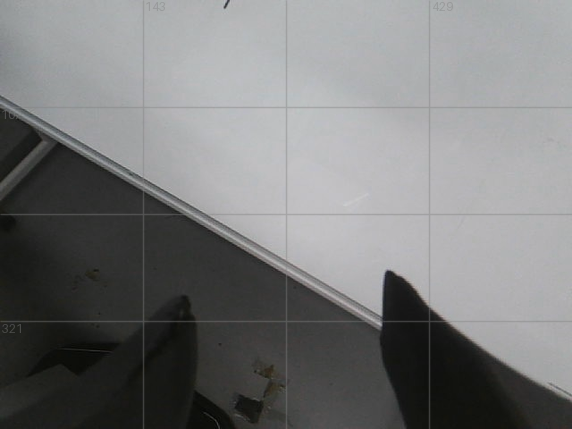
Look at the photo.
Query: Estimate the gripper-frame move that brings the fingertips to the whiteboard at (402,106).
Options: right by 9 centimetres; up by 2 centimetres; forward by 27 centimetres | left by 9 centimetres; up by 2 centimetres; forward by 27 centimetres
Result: right by 9 centimetres; up by 2 centimetres; forward by 27 centimetres
